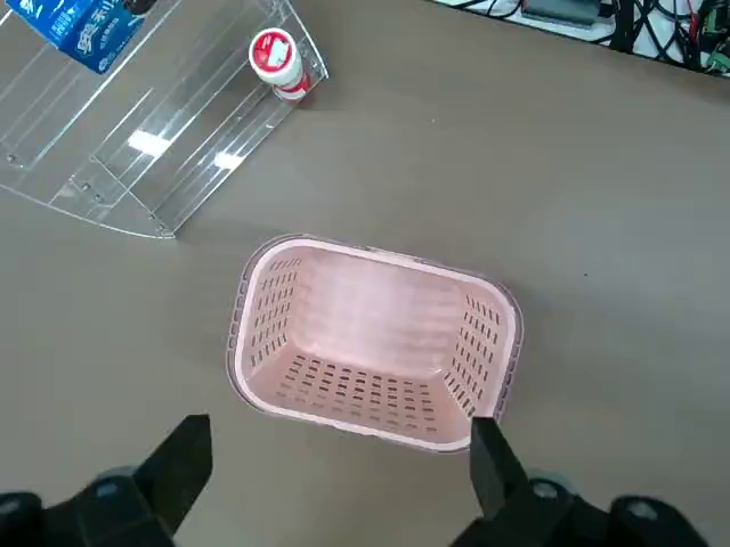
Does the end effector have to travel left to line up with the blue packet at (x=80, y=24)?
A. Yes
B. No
A.
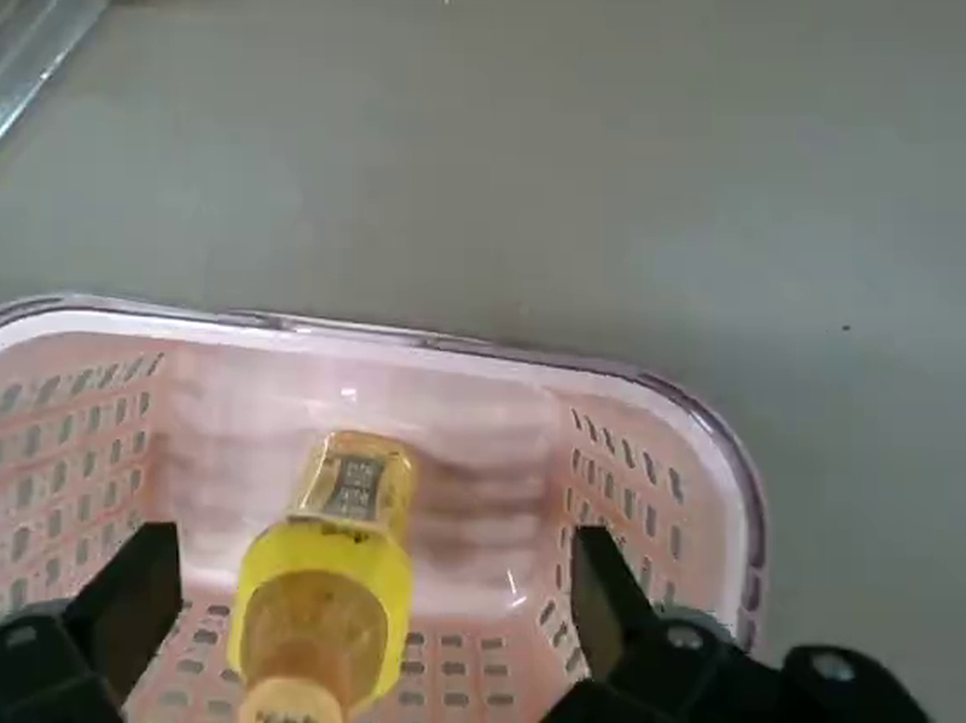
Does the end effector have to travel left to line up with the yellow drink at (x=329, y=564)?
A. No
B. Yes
B.
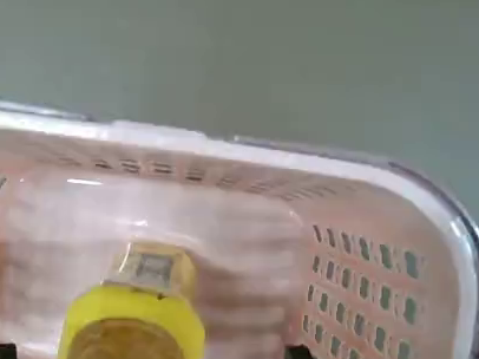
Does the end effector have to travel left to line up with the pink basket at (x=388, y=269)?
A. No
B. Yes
A.
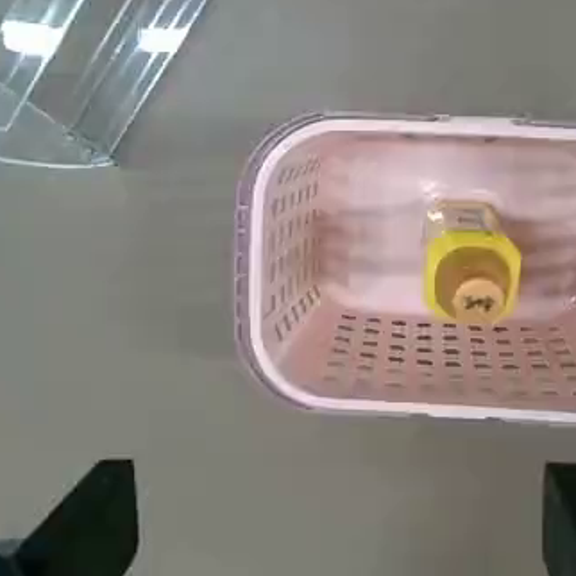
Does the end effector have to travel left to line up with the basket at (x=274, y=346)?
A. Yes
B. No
A.
